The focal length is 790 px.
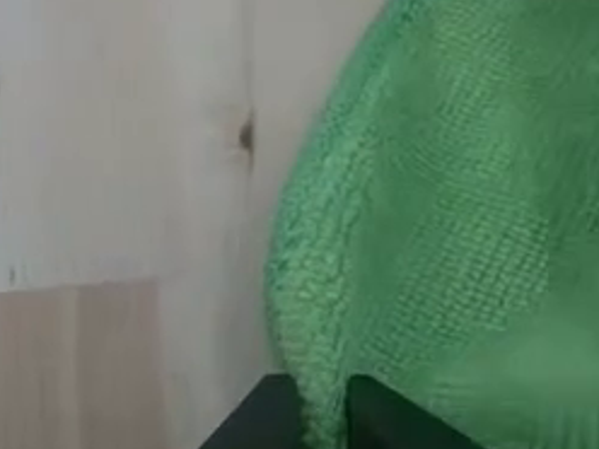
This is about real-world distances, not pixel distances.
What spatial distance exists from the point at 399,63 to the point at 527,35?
0.025m

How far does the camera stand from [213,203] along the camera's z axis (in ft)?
0.459

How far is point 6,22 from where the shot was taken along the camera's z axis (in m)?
0.151

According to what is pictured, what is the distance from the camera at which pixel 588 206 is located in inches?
5.42

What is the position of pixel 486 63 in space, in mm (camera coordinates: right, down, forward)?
(33, -29, 145)

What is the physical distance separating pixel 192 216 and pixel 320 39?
4.2 centimetres

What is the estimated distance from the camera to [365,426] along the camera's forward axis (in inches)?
3.58

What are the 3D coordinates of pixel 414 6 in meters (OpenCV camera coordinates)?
(0.021, -0.040, 0.149)

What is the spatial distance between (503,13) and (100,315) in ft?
0.298

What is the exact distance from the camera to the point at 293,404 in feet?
0.305

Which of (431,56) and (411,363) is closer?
(411,363)

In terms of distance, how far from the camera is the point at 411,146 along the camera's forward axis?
13.8 centimetres

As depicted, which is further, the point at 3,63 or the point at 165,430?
the point at 3,63

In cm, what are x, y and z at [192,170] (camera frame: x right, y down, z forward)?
(-2.0, -1.0, 14.2)

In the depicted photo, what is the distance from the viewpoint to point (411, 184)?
0.445 ft

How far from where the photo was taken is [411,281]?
5.12 inches

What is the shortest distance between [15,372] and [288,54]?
76mm

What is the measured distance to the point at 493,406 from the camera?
0.122 m

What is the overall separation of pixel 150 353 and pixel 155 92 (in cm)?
4.9

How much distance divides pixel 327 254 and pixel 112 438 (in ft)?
0.152
